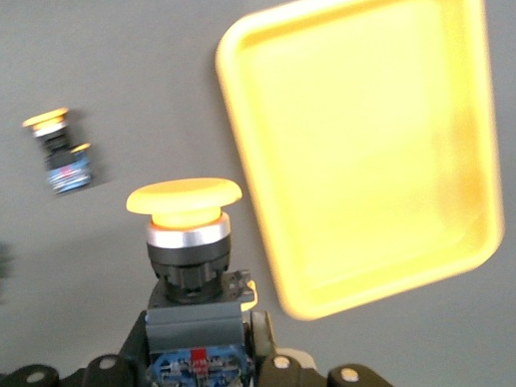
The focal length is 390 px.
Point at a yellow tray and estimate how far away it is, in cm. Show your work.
Location: (356, 86)
Endpoints: (246, 175), (491, 107)
Apparent size = √((491 − 246)² + (175 − 107)²) = 254 px
Physical size ≈ 27.1 cm
Depth = focal length × physical size / apparent size = 390 × 27.1 / 254 = 41.6 cm
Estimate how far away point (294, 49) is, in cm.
39.6
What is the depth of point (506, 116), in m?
0.44
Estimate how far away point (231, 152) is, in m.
0.42
